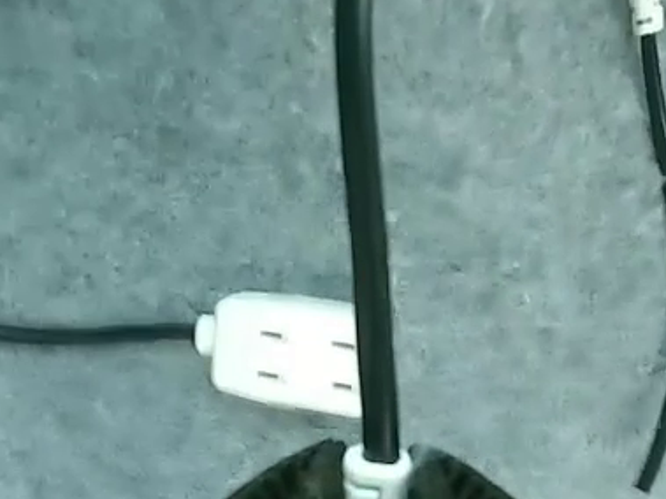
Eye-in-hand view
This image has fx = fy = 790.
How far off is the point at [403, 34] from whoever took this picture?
Roughly 8.9 in.
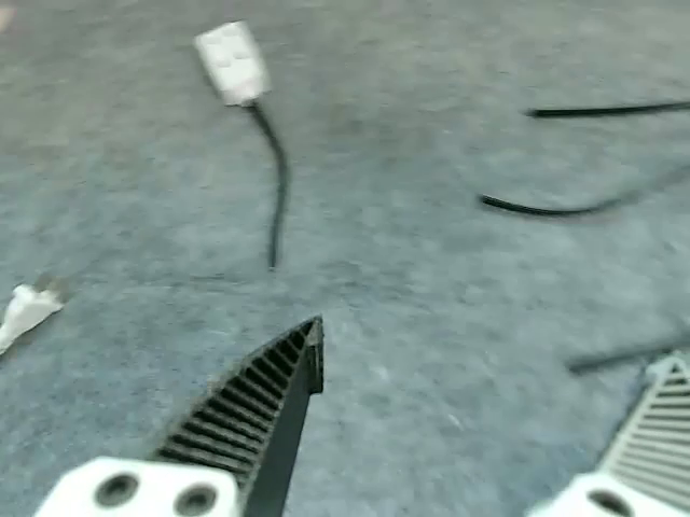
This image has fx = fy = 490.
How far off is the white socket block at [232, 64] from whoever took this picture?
Roughly 11.6 in.
